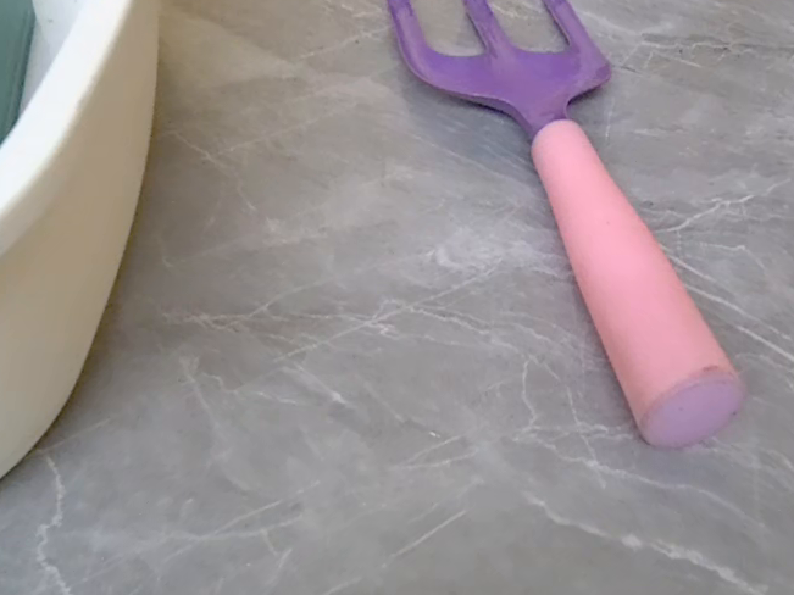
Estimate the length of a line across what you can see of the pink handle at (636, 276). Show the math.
True size ≈ 2.3 cm
Edge pixels: (585, 302), (668, 260)
Size in pixels = √((668 - 585)² + (302 - 260)²) = 93 px
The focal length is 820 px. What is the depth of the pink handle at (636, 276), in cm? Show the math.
Distance from the camera = focal length × true size / size in pixels = 820 × 2.3 / 93 = 20.3 cm
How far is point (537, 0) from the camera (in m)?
0.333
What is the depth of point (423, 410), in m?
0.207
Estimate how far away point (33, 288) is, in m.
0.156
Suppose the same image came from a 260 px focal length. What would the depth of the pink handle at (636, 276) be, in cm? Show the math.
Distance from the camera = focal length × true size / size in pixels = 260 × 2.3 / 93 = 6.4 cm
